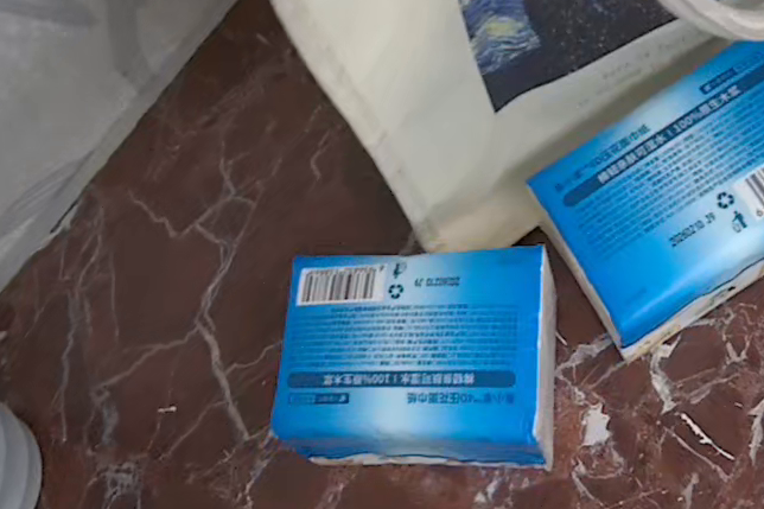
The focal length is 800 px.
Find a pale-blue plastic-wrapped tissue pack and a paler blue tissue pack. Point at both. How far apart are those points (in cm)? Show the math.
Pale-blue plastic-wrapped tissue pack: pixel (415, 366), depth ~ 37.4 cm
Paler blue tissue pack: pixel (732, 173), depth ~ 36.1 cm
Difference across the image ~ 16.5 cm
Depth difference = 37.4 - 36.1 = 1.3 cm
Total distance = sqrt(difference across the image**2 + depth difference**2) = sqrt(16.5**2 + 1.3**2) = 16.6 cm
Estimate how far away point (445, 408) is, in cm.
36.7
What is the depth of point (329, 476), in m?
0.45
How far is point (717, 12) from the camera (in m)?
0.30
